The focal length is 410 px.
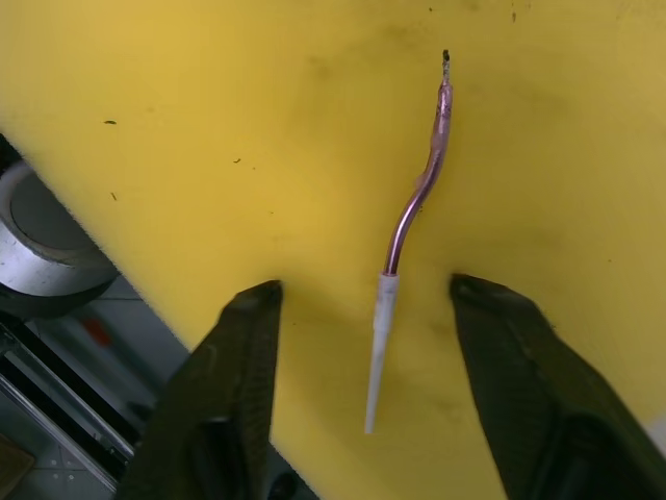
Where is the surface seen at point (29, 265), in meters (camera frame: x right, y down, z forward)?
(-0.165, 0.009, 0.223)

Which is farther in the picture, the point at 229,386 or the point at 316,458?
the point at 316,458

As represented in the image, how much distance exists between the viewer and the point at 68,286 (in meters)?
0.245

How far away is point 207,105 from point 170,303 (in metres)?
0.049

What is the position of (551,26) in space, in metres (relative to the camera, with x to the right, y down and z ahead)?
(0.046, -0.046, 0.084)

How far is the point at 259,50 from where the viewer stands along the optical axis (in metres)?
0.090

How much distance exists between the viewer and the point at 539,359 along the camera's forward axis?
0.065 meters

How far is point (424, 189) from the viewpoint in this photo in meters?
0.090

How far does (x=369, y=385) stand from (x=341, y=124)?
62mm

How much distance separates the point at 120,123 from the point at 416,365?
0.091m

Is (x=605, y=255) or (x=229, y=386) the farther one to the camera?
(x=605, y=255)

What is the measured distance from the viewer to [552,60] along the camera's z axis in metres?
0.085

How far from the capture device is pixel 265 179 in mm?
96

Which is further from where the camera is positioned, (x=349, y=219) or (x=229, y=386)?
(x=349, y=219)

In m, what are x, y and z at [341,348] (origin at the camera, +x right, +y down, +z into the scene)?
(0.003, 0.025, 0.101)

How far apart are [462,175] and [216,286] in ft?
0.209

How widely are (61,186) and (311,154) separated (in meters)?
0.061

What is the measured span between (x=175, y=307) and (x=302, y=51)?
6.8 centimetres

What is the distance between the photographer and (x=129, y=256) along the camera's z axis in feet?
0.330

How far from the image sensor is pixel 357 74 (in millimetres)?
89

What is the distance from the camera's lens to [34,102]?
0.094m
